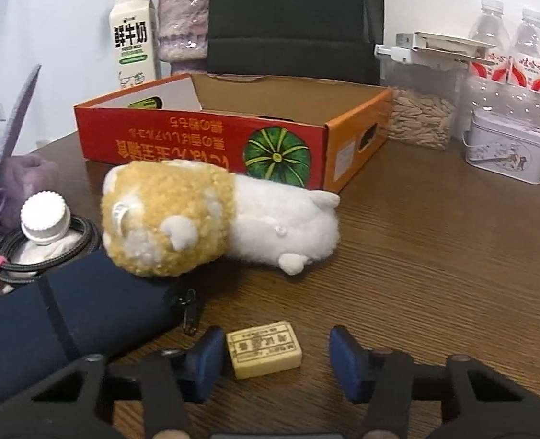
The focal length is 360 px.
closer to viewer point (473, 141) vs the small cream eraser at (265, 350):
the small cream eraser at (265, 350)
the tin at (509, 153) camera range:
34.7 cm
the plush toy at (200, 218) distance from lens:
14.5 cm
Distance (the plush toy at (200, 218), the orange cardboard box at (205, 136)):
16.4 cm
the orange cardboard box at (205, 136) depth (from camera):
29.1 cm
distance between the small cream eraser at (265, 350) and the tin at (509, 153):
37.3 cm
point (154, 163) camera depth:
15.6 cm
